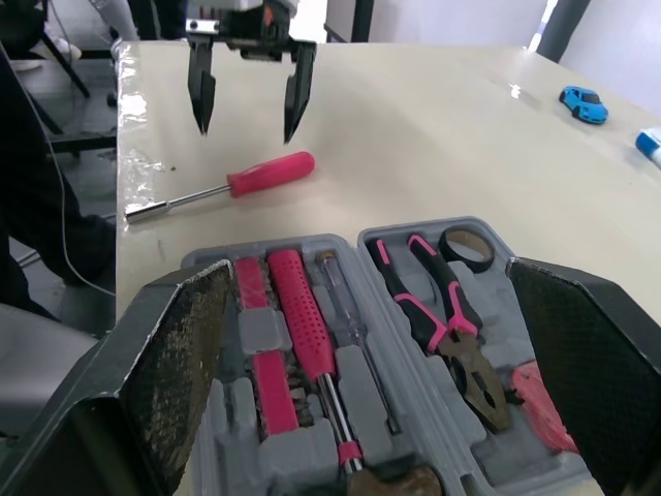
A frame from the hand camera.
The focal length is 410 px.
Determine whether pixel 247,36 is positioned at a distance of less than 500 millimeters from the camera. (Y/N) Y.
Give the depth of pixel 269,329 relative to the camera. About 241 millimeters.
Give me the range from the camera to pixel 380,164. About 423 millimeters.
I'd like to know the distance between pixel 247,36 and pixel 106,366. About 307 millimeters.
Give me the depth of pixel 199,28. About 302 millimeters.
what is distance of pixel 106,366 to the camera About 57 millimeters.
